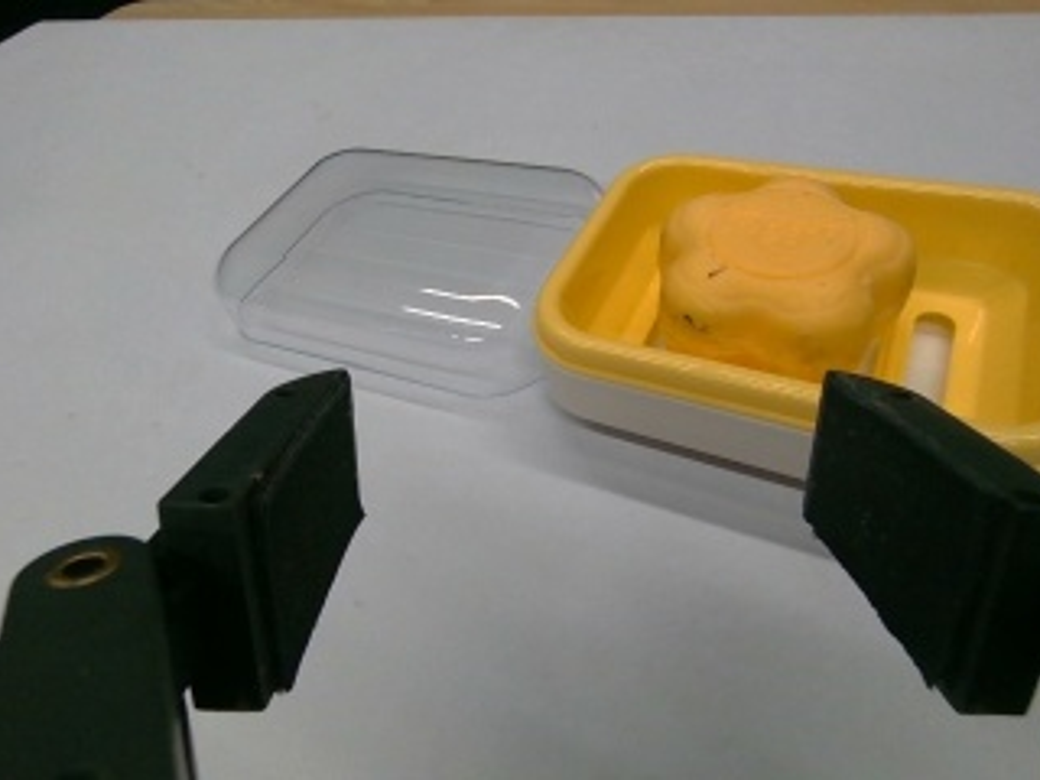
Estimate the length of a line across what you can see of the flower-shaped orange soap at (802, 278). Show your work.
Physical size ≈ 6.2 cm
Endpoints: (661, 246), (905, 303)
Size in the image = √((905 − 661)² + (303 − 246)²) = 251 px
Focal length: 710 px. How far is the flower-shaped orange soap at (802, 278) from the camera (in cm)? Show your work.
Depth = focal length × physical size / size in the image = 710 × 6.2 / 251 = 17.5 cm
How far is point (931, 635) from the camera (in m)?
0.074
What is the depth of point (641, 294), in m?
0.223
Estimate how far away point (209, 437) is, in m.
0.226
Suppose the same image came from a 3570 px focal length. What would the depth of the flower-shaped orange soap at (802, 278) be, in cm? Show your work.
Depth = focal length × physical size / size in the image = 3570 × 6.2 / 251 = 88.2 cm
